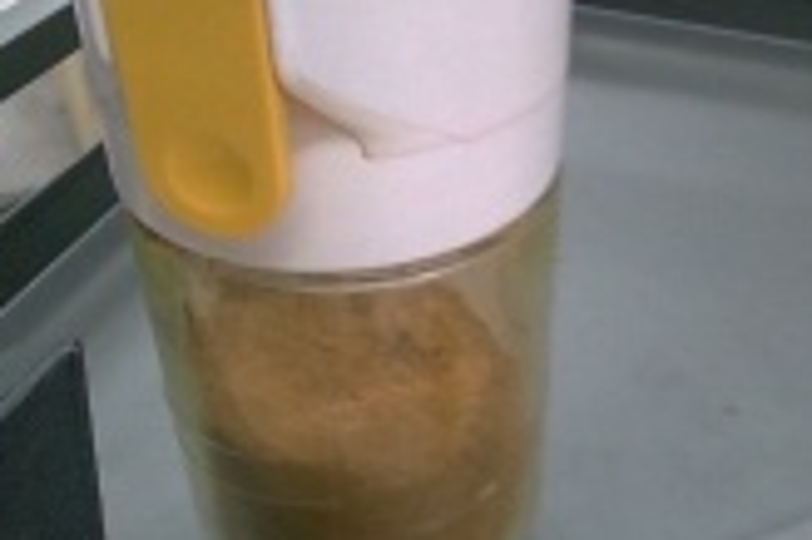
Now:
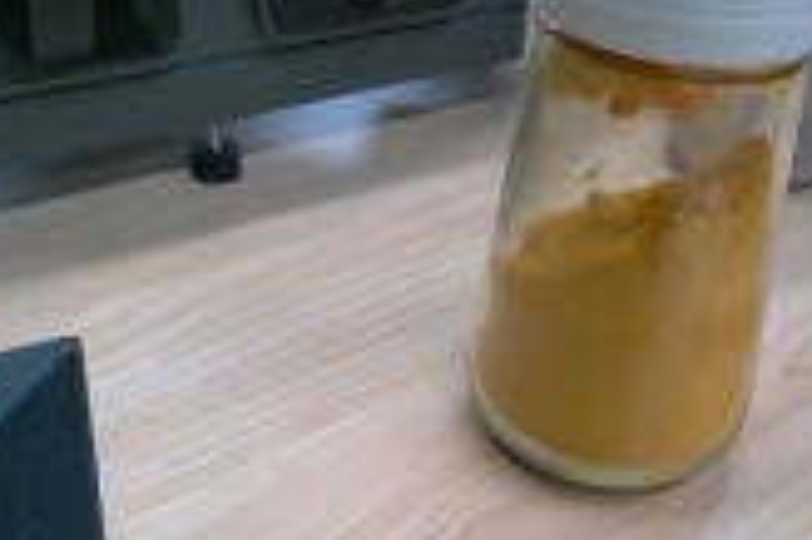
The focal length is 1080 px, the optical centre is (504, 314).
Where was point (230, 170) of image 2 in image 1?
out of view
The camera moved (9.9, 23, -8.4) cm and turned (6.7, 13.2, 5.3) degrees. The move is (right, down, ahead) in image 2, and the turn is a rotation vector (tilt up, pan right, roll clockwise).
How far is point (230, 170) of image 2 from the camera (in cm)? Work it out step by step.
In image 1: out of view, so can't triangulate
Estimated depth ~ 34.5 cm
